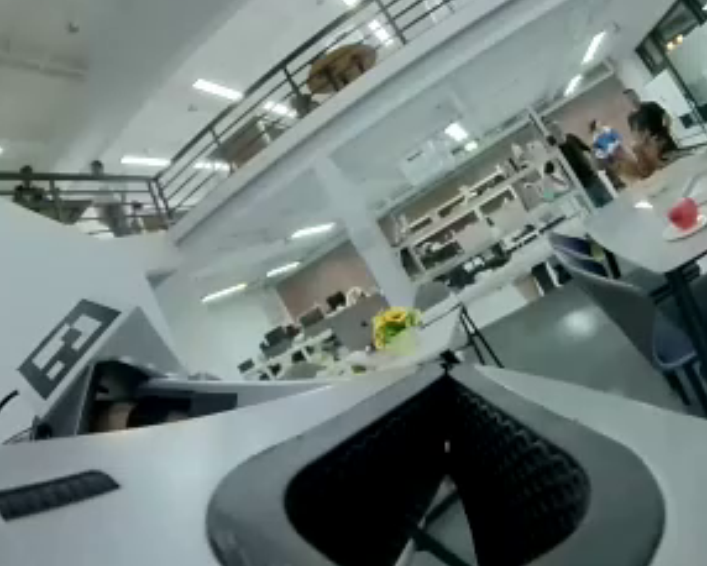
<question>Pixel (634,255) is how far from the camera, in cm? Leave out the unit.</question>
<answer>81.5</answer>
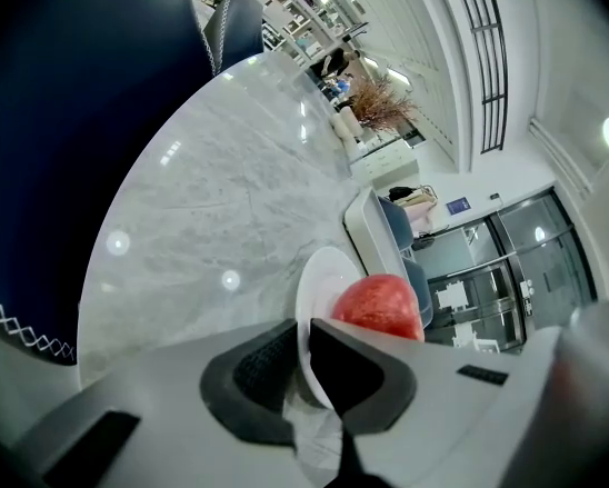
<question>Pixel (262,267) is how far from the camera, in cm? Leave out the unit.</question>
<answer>10.7</answer>
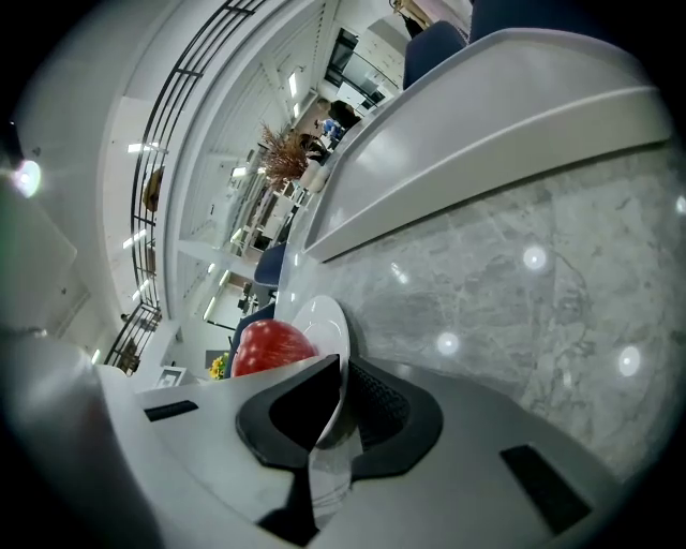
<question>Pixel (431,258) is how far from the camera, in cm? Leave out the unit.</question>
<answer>8.6</answer>
